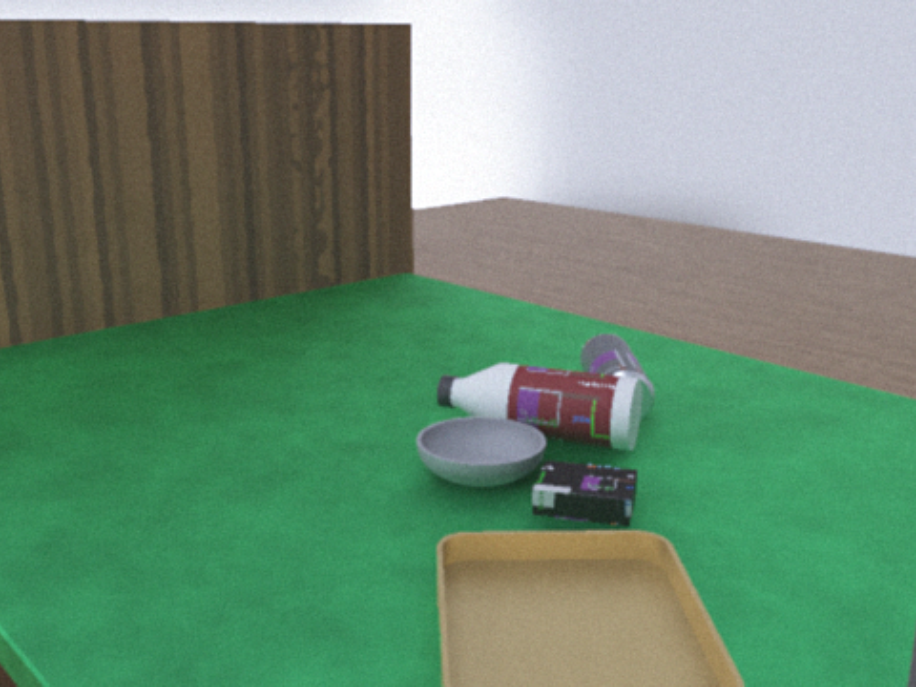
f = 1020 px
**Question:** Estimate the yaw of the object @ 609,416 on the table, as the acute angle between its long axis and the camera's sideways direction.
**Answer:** ~20°

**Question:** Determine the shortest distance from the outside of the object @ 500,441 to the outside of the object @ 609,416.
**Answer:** ~1 centimeter

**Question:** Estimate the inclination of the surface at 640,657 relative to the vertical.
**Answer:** ~90°

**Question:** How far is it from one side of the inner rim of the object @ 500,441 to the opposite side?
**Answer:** ~10 centimeters

